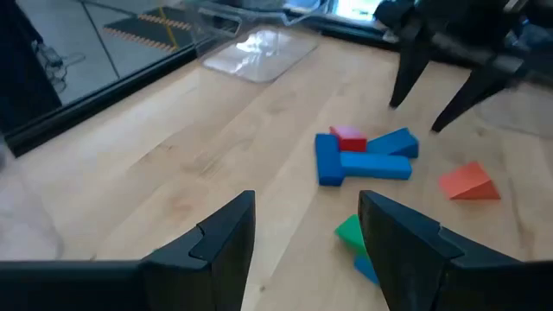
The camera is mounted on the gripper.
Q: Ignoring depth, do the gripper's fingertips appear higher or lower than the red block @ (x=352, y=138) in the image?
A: In the image, the gripper's fingertips appear lower than the red block @ (x=352, y=138).
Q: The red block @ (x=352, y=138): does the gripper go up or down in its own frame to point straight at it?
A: Shift down.
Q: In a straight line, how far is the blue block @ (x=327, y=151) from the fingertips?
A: Around 0.210 m, I'd say.
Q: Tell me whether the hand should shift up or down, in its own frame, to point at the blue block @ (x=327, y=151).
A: Move the gripper down.
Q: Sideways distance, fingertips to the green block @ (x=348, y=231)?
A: Should be 0.047 m to the right.
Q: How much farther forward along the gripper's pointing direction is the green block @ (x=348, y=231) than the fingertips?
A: Looks like 0.100 m.
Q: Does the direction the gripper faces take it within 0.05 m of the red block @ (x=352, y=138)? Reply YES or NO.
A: NO
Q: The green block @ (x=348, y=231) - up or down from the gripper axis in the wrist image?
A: The gripper should go down.
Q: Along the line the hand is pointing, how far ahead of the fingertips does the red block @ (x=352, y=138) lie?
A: Around 0.208 m forward.
